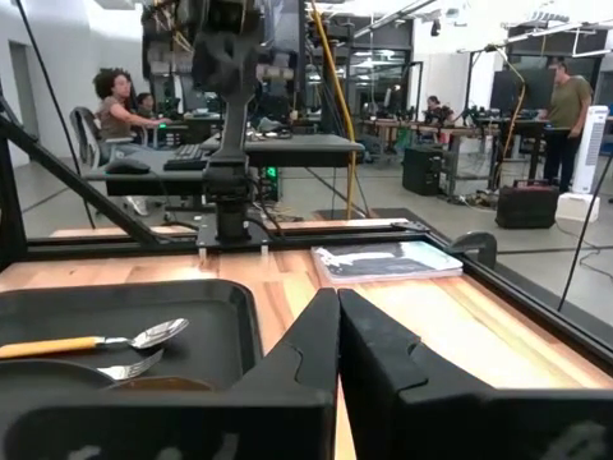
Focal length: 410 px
With depth held fixed, what translation aligns the gripper with the fork in inches? A rough figure will do.
left: 7 inches, down: 8 inches

With depth held fixed, what translation aligns the gripper with the spoon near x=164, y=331 in inches? A rough figure will do.
left: 6 inches, down: 8 inches

With depth held fixed, what translation aligns the gripper with the tray near x=215, y=352 in inches? A rough figure will do.
left: 4 inches, down: 9 inches

fingertips to the spoon, forward component along the gripper's axis only in inches? A rough figure will do.
12 inches

